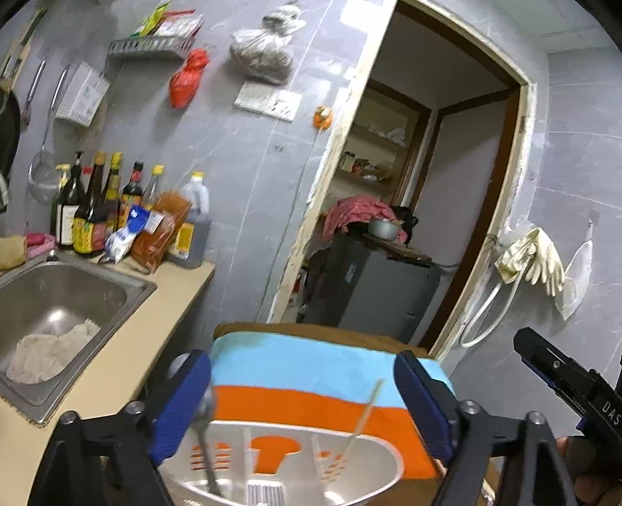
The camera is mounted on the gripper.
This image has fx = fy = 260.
**When you look at this picture and think about how far things are from the camera, which would you say is nearer, the point at (x=410, y=148) or the point at (x=259, y=117)?**
point at (x=259, y=117)

**Which is the closer of the two, the point at (x=305, y=420) or the point at (x=326, y=310)?**
point at (x=305, y=420)

**Which is at less depth: the point at (x=244, y=86) or the point at (x=395, y=428)?**
point at (x=395, y=428)

**Give me the range from the camera to the point at (x=438, y=406). Report lengths in cm. Number only.**
6.8

**Next, the distance between the point at (x=305, y=420) and the point at (x=259, y=117). Report lengths in cm. Number only.**
71.1

**Report the point-to-point distance between the point at (x=395, y=428) and the point at (x=326, y=310). Report lengths in cm. Number only.**
115.0

